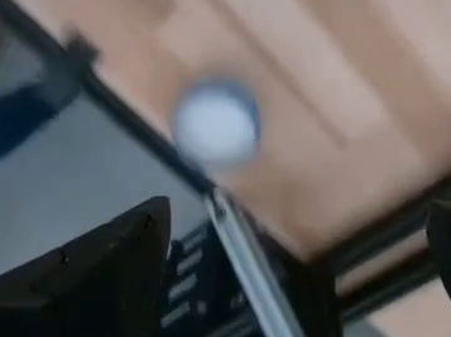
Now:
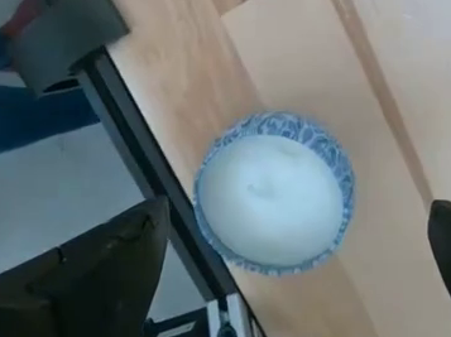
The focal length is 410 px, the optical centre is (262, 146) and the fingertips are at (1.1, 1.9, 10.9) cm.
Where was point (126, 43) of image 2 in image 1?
[101, 60]
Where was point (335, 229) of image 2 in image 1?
[252, 131]
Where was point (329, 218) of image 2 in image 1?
[246, 128]
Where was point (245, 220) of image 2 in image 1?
[205, 143]
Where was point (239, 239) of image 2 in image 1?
[205, 154]
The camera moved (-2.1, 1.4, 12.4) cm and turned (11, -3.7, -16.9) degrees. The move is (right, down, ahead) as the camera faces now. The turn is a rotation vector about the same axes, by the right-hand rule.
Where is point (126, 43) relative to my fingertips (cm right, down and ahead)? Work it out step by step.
Match in image 1: (101, 60)
Lens distortion: small
Without the rotation = (101, 60) rotated by (-11, 3.7, 16.9) degrees = (154, 103)
Shift in y = 103 - 43 = 60 px
Pixels from centre = 103 - 146 = -43 px
Depth = (focal length * move down - pixels from centre * move ahead) / shift = (410 * 1.4 - (-43) * 12.4) / 60 = (574 - (-533.2)) / 60 = 1107.2 / 60 = 18.5 cm
Right of the camera = (x - centre x) * depth / focal length = (126 - 262) * 18.5 / 410 = -6.1 cm
Down from the camera = (y - centre y) * depth / focal length = (43 - 146) * 18.5 / 410 = -4.6 cm
From the fingertips = (right, down, depth) - fingertips = (-6.1, -4.6, 18.5) - (1.1, 1.9, 10.9) = (-7.2, -6.5, 7.6) cm
Between the fingers? no
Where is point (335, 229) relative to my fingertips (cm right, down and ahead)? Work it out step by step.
Match in image 1: (252, 131)
Lens distortion: small
Without the rotation = (252, 131) rotated by (-11, 3.7, 16.9) degrees = (271, 211)
Shift in x = 271 - 335 = -64 px
Pixels from centre = 271 - 262 = 9 px
Depth = (focal length * move right - pixels from centre * move ahead) / shift = (410 * (-2.1) - 9 * 12.4) / (-64) = (-861 - 111.6) / (-64) = -972.6 / (-64) = 15.2 cm
Right of the camera = (x - centre x) * depth / focal length = (335 - 262) * 15.2 / 410 = 2.7 cm
Down from the camera = (y - centre y) * depth / focal length = (229 - 146) * 15.2 / 410 = 3.1 cm
From the fingertips = (right, down, depth) - fingertips = (2.7, 3.1, 15.2) - (1.1, 1.9, 10.9) = (1.6, 1.2, 4.3) cm
Between the fingers? no
